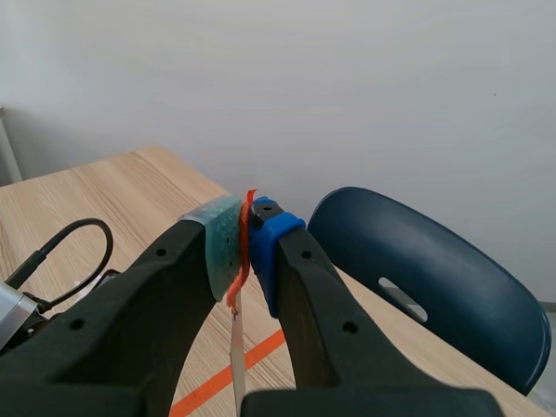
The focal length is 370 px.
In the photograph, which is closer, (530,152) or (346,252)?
(346,252)

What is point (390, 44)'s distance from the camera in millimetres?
922

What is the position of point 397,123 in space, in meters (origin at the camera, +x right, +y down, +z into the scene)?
(0.343, -0.243, 1.040)

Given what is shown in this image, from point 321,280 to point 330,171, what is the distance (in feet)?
3.574

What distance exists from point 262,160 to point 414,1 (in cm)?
59.0

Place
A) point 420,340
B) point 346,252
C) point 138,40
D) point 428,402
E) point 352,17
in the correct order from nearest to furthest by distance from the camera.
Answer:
point 428,402, point 420,340, point 346,252, point 352,17, point 138,40

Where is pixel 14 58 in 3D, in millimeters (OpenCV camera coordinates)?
(-771, -440, 1045)

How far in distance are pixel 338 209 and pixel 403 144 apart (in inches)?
19.76

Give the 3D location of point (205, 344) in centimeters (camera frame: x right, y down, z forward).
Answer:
(-9.6, 17.9, 48.1)

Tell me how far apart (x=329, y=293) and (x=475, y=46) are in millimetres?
1056

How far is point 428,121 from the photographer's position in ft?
3.365

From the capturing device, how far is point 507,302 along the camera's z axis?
49.5cm

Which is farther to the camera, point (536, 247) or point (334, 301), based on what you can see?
point (536, 247)

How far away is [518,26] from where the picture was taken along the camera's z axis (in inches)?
34.30

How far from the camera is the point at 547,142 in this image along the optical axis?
102.4 cm

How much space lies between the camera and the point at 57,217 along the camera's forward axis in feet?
2.266

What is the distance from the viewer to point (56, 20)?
97.3cm

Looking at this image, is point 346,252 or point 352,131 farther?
point 352,131

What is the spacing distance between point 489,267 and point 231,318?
15.08 inches

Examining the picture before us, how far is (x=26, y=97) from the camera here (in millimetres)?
1112

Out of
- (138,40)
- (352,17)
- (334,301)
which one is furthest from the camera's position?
(138,40)

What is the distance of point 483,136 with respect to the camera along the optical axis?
103.5cm

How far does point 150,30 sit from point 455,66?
32.01 inches
